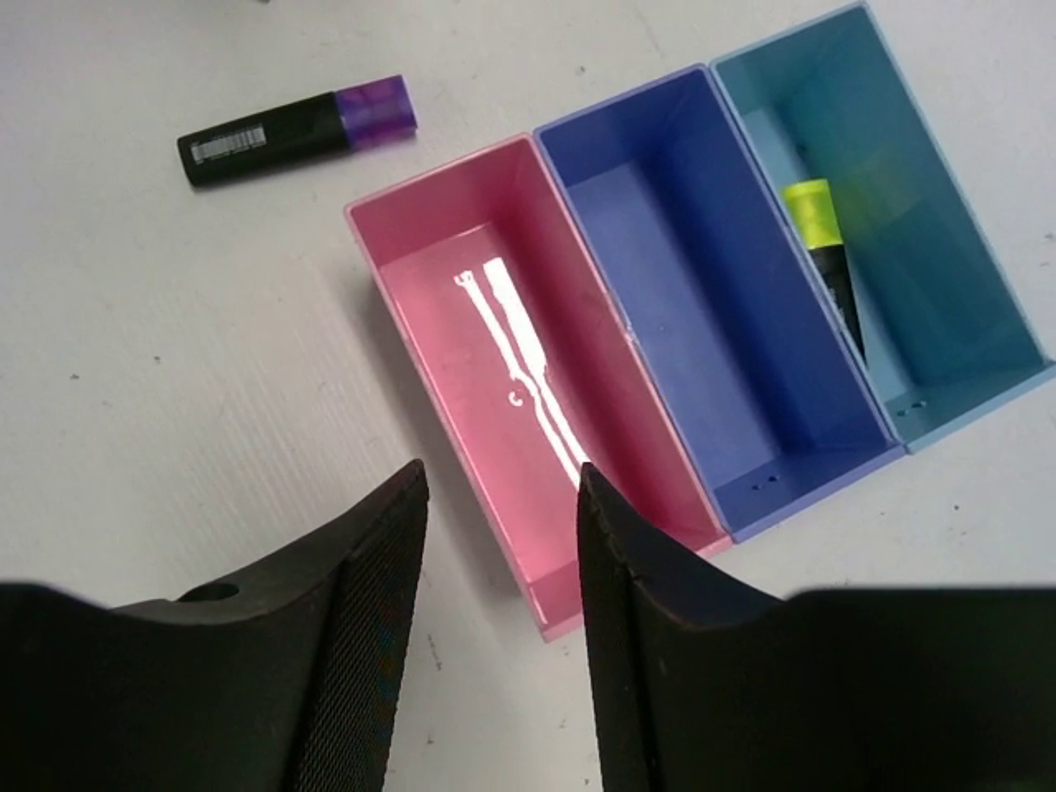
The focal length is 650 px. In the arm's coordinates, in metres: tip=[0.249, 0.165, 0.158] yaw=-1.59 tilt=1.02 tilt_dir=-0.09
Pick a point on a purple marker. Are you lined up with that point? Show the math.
Purple marker: at (353, 119)
Going straight down, the gripper lands at: (481, 484)
Offset right in the image ≈ -0.060 m
Offset up in the image ≈ 0.162 m
Image right, in the arm's axes = (cos(yaw), sin(yaw)) = (cos(-1.59), sin(-1.59)) = (-0.019, -1.000)
Image up, in the arm's axes = (-sin(yaw), cos(yaw)) = (1.000, -0.019)
Move = offset right × image right + offset up × image up = -0.060 × (-0.019, -1.000) + 0.162 × (1.000, -0.019) = (0.163, 0.057) m
Goal = tip + move = (0.249, 0.165) + (0.163, 0.057) = (0.412, 0.222) m
Distance to move = √(0.163² + 0.057²) = 0.173 m
Lined up (within 0.02 m)? 0.173 ≥ 0.02, so no
